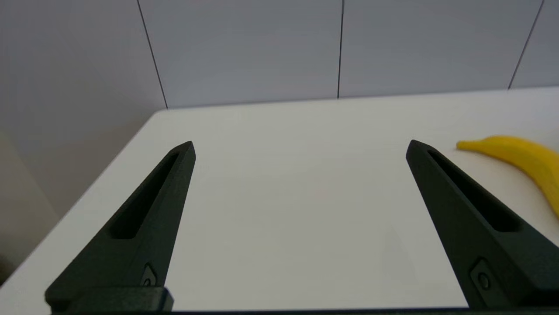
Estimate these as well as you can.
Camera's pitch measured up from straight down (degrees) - 58 deg
